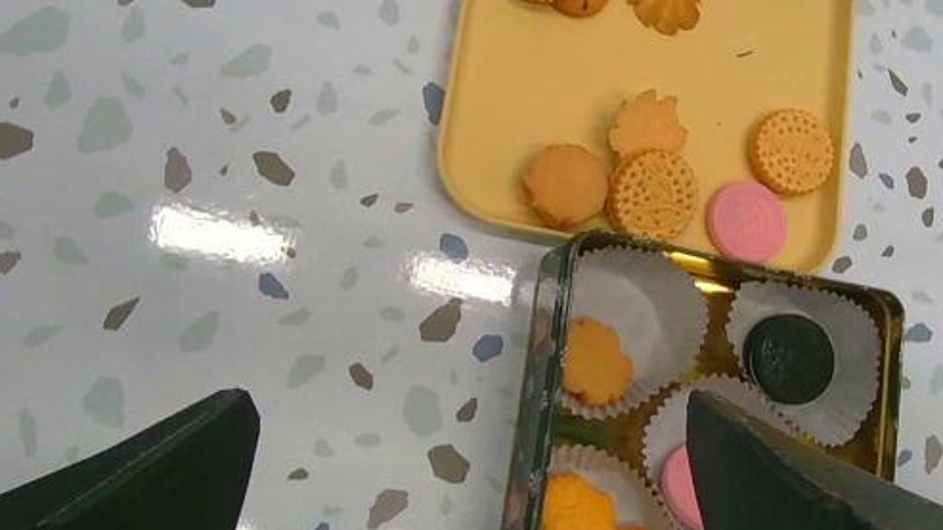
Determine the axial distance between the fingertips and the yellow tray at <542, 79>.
252 millimetres

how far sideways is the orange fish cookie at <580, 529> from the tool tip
Right 41 millimetres

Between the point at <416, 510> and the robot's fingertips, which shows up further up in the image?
The robot's fingertips

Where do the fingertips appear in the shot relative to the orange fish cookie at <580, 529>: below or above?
Above

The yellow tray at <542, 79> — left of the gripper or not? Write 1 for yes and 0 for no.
0

